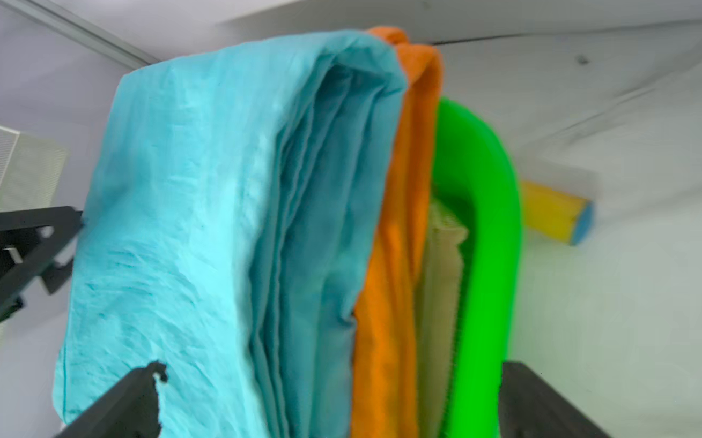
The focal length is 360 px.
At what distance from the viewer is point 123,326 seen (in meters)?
0.224

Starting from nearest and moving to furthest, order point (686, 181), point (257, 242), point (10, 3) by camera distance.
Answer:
point (257, 242), point (686, 181), point (10, 3)

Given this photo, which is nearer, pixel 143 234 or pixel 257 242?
pixel 257 242

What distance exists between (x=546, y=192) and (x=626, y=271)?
52 mm

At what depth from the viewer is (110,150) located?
255 mm

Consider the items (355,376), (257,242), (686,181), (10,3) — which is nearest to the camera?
(257,242)

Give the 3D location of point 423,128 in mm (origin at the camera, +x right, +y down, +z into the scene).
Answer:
(33, -40, 167)

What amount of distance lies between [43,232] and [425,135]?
26.7 centimetres

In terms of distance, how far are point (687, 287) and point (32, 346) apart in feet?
2.520

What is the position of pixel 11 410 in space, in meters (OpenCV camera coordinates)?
(-0.526, 0.275, 0.543)

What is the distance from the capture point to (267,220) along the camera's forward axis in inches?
5.24

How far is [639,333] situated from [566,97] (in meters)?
0.129

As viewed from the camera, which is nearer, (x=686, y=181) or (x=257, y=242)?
(x=257, y=242)

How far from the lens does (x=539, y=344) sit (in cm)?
22.0

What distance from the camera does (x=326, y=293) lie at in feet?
0.513

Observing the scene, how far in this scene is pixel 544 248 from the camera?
0.226 meters

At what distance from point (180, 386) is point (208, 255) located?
0.074 meters

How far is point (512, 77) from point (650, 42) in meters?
0.072

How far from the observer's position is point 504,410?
0.328 ft

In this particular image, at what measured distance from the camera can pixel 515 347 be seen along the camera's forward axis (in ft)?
0.744

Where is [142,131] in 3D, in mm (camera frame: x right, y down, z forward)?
(-139, -54, 225)

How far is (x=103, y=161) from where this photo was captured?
0.865ft

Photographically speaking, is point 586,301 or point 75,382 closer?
point 586,301
